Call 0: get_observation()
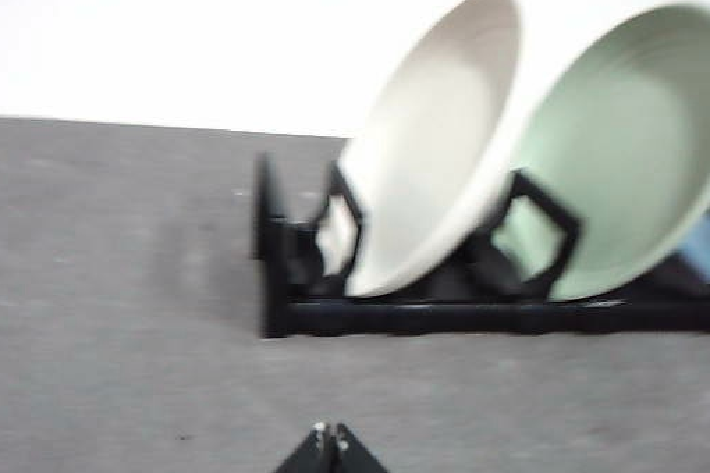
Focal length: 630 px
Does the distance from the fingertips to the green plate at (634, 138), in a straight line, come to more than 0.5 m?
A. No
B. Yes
A
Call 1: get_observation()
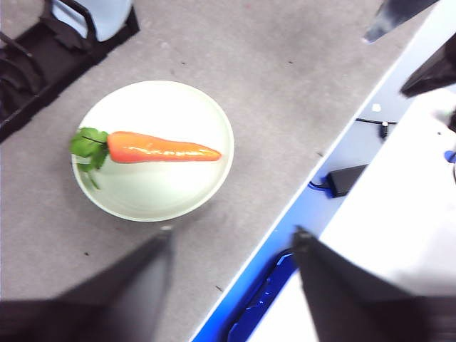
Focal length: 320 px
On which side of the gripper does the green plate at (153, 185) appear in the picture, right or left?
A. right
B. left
B
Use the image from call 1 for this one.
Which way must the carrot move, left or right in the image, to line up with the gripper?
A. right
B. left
A
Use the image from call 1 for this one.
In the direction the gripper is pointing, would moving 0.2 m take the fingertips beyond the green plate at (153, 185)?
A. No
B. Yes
A
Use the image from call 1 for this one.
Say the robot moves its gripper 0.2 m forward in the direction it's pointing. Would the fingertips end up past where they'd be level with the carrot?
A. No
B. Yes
A
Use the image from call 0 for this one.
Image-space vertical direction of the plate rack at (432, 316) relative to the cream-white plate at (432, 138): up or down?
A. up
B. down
B
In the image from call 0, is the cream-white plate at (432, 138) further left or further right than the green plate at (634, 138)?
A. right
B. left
B
